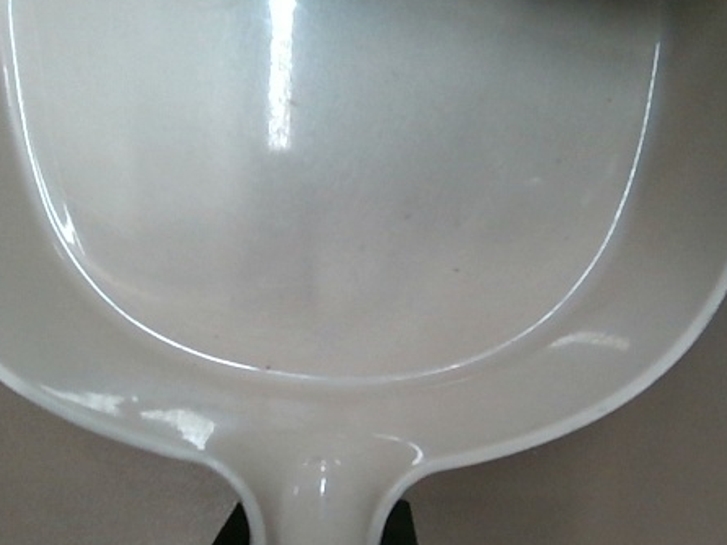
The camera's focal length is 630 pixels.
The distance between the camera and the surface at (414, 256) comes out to 20.5 cm.
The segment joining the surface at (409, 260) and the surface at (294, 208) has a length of 4.1 cm.
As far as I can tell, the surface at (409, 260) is 20.5 cm from the camera.
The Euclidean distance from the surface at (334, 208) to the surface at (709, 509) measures 17.0 cm.
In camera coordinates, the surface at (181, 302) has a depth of 19.8 cm.
